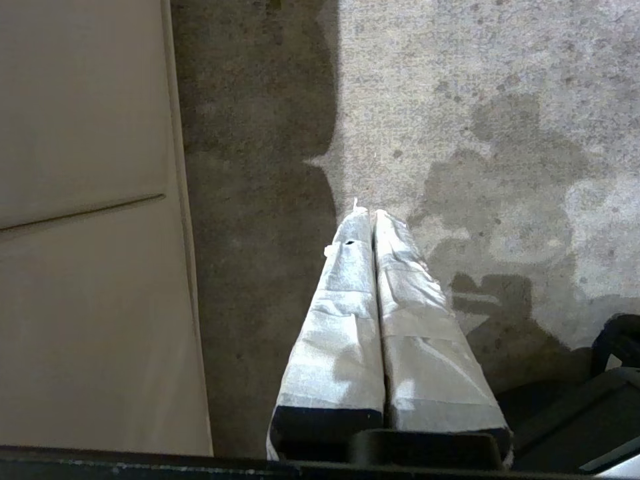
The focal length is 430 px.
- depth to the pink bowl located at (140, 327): Pink bowl not found
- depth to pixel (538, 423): 0.352 m
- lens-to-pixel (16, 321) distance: 0.165 m
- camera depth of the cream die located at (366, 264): Not in this picture
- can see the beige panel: Yes
